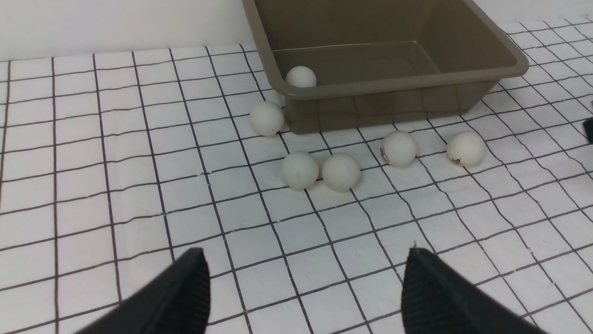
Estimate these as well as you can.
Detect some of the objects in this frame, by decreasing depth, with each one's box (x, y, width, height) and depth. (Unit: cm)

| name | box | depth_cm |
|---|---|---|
| brown storage bin | [243, 0, 286, 134] | 61.1 |
| white ball | [285, 66, 32, 22] | 51.2 |
| white ball | [447, 131, 39, 35] | 48.2 |
| white ball | [250, 101, 34, 35] | 46.8 |
| white ball | [380, 131, 37, 36] | 45.8 |
| white ball | [322, 153, 39, 39] | 43.0 |
| white ball | [281, 151, 38, 39] | 42.5 |

